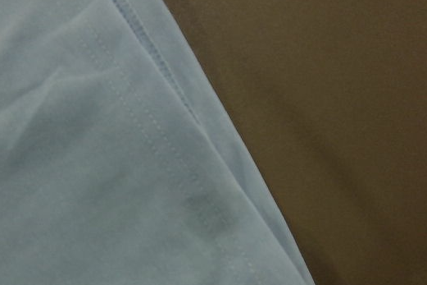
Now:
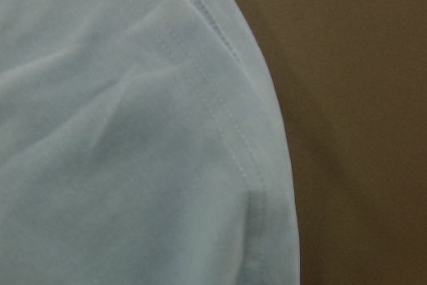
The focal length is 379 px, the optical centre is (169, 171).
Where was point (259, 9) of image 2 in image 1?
[186, 15]
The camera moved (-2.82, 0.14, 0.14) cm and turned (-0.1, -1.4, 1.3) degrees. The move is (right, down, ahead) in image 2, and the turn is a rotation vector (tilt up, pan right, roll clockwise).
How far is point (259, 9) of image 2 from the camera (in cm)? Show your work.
Match in image 1: (186, 15)
Lens distortion: small
Corrected for the turn = (186, 15) rotated by (0.1, 1.4, -1.3) degrees = (192, 14)
Shift in x = 192 - 259 = -67 px
Pixels from centre = 192 - 169 = 23 px
Depth = (focal length * move right - pixels from centre * move ahead) / shift = (379 * (-2.82) - 23 * 0.14) / (-67) = (-1068.78 - 3.22) / (-67) = -1072 / (-67) = 16.0 cm
